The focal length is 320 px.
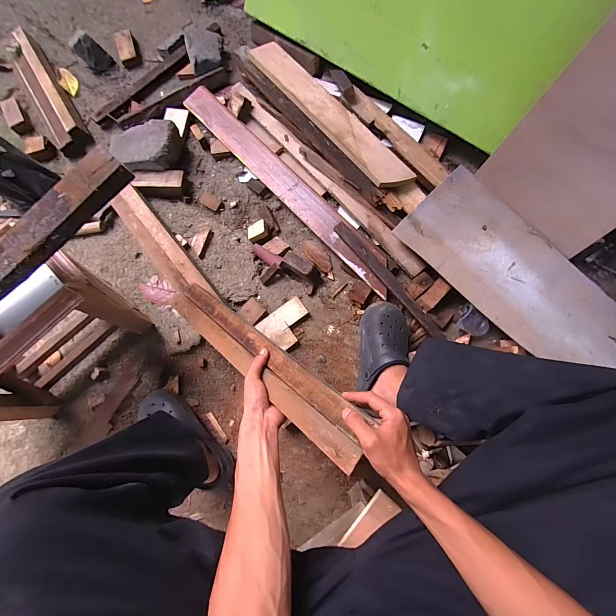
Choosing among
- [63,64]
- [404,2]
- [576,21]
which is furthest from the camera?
[63,64]

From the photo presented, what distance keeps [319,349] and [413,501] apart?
0.481 m

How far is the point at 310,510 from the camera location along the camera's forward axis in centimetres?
74.6

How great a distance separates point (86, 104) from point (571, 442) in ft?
5.110

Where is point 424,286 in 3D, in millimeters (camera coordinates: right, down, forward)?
(293, -54, 800)

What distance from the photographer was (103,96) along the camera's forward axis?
108.8 centimetres

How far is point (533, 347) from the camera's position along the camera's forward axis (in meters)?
0.762

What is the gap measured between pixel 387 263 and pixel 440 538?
0.614 meters

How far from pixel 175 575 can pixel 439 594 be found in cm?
29.2

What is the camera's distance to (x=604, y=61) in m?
0.600

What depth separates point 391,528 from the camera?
1.470ft

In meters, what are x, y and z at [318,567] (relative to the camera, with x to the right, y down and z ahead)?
(0.013, 0.338, 0.413)

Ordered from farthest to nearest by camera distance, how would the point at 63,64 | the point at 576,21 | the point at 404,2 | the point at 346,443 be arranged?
1. the point at 63,64
2. the point at 404,2
3. the point at 576,21
4. the point at 346,443

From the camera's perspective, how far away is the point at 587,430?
375mm

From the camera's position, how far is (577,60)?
0.622 m

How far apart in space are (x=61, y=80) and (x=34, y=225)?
3.237 feet

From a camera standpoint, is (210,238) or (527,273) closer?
(527,273)

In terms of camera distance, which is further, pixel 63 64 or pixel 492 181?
pixel 63 64

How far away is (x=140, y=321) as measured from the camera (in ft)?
2.674

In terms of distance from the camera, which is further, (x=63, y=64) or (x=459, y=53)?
(x=63, y=64)

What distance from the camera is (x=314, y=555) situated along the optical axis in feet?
1.424

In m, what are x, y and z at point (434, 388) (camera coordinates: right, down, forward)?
(0.244, 0.155, 0.612)

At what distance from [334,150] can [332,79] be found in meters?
0.317
